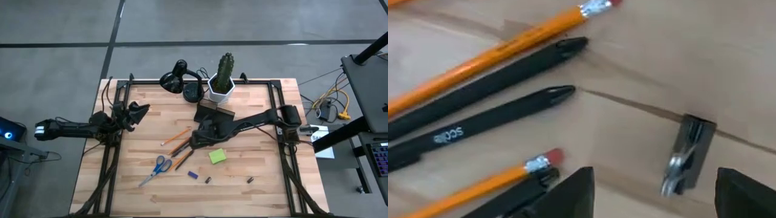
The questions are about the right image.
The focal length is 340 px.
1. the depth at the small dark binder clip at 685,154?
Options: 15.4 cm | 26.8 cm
15.4 cm
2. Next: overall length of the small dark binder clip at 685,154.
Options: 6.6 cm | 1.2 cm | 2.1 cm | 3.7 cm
3.7 cm
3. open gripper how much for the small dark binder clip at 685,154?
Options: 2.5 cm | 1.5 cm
1.5 cm
